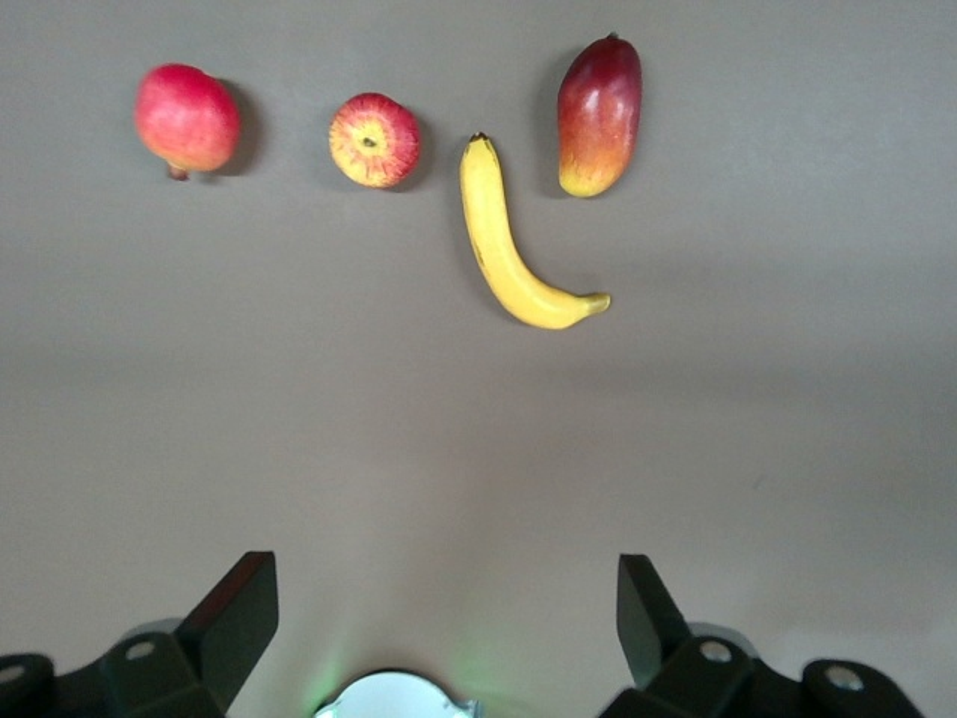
If I slice the image with a vertical cut through the gripper, which piece, left or right, would not contain the apple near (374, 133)?
Right
Which side of the frame, left or right, would you cut away to lose the apple while keeping the banana?
Left
Turn the image upside down: which of the banana or the apple would now appear lower?
The apple
